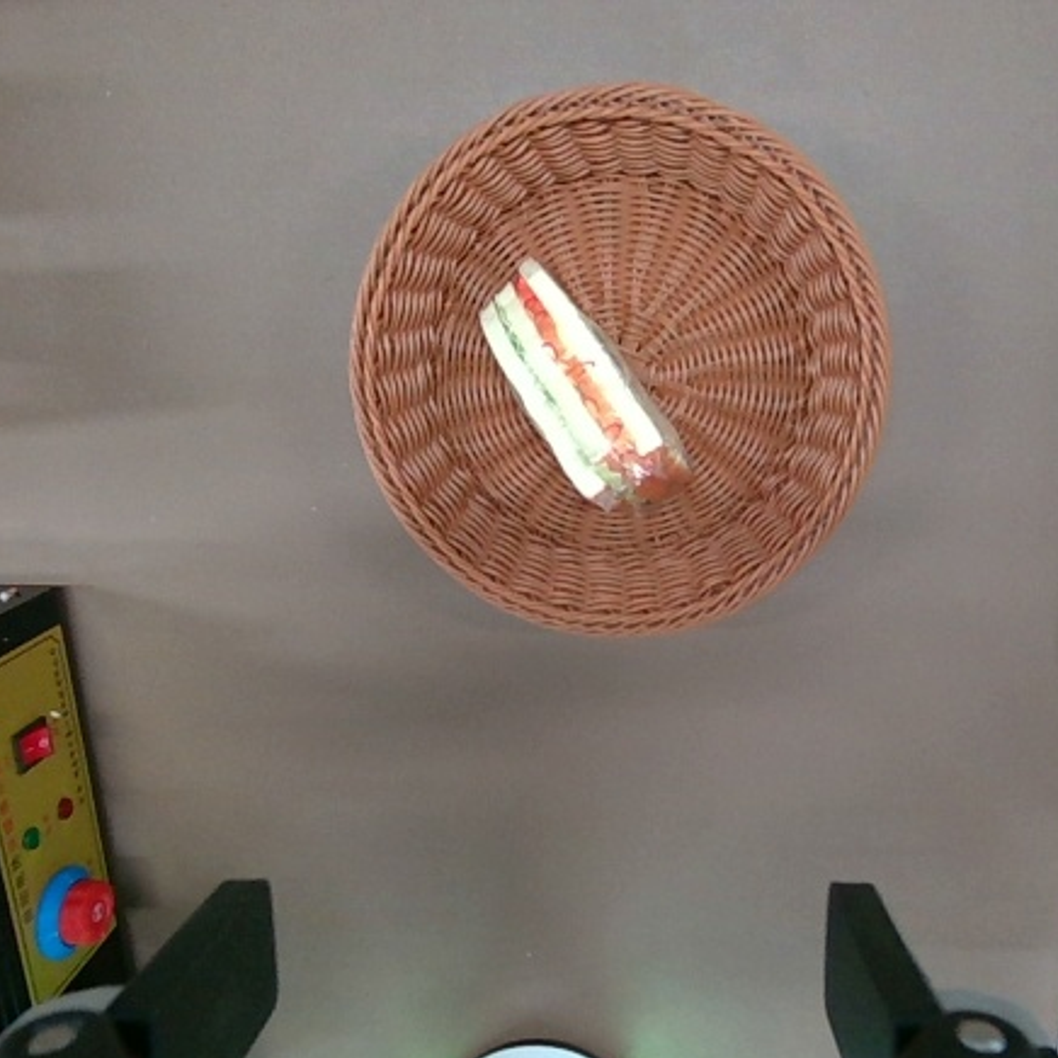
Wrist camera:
[request] How wide should I open the fingers to get around the round reddish-brown wicker basket (cm)?
[reply] 29.1 cm
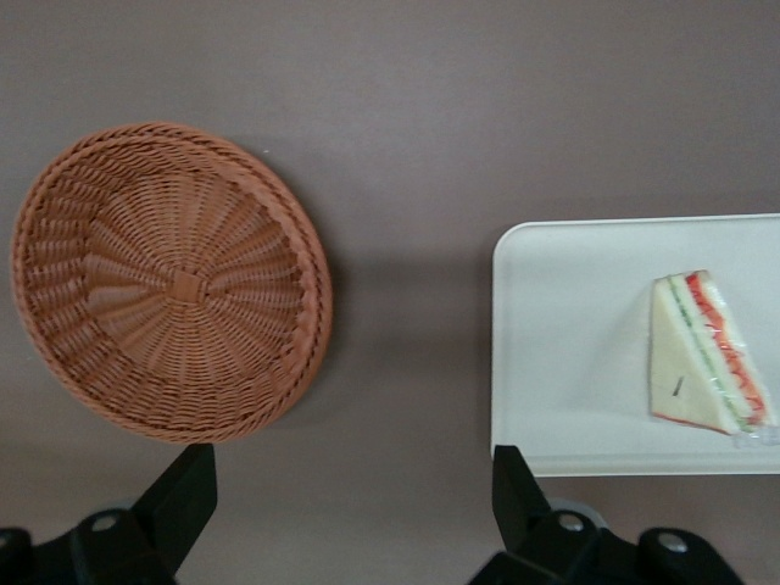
[request] How wide should I open the fingers to get around the sandwich (cm)?
[reply] 9.2 cm
